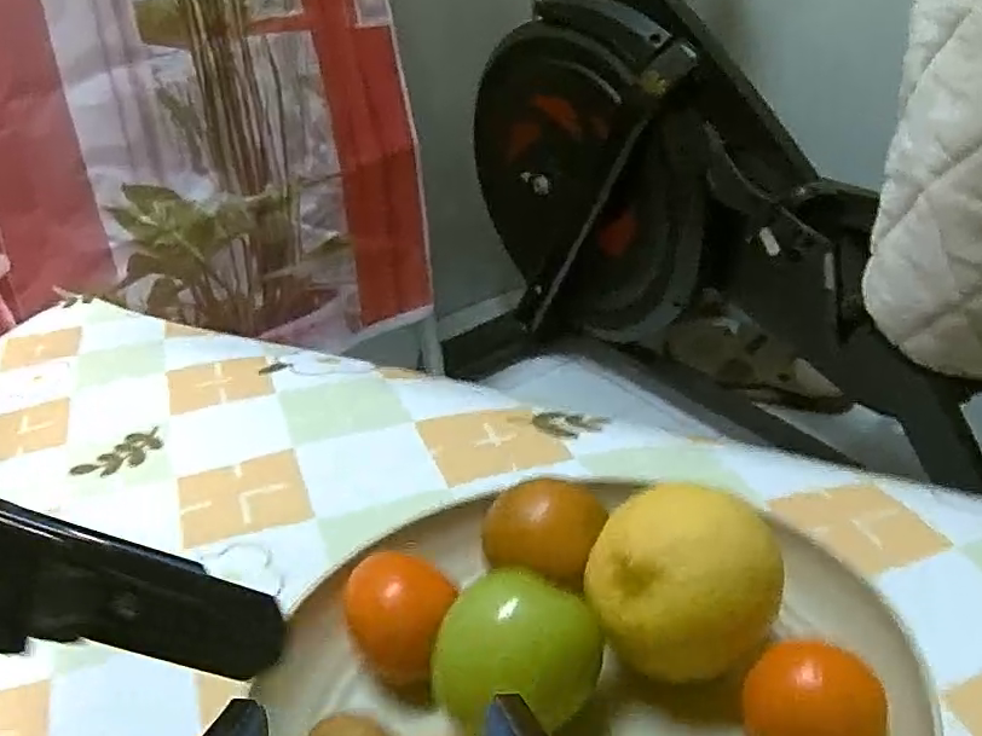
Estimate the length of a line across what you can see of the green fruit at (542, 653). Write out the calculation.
True size: about 4.6 cm
Edge pixels: (433, 653), (602, 653)
Apparent size = 602 - 433 = 169 px
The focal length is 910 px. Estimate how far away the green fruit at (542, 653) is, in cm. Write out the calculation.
Distance = focal length * true size / apparent size = 910 * 4.6 / 169 = 24.8 cm
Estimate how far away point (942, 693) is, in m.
0.238
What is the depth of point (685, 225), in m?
1.037
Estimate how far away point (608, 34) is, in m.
0.976
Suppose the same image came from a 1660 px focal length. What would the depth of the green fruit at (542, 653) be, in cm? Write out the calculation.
Distance = focal length * true size / apparent size = 1660 * 4.6 / 169 = 45.2 cm
